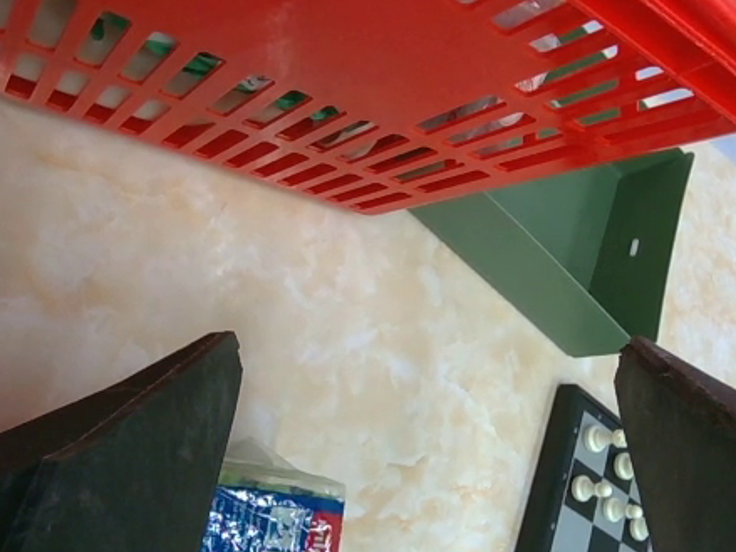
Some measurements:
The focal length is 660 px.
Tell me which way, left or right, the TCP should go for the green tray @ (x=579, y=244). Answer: Going by the photo, right.
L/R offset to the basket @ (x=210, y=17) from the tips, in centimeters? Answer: Maybe 6.3cm to the left.
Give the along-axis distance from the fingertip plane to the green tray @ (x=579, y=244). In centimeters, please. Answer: Around 25.8cm forward.
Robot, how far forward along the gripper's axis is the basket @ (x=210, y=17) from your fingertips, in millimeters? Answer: 98mm ahead.
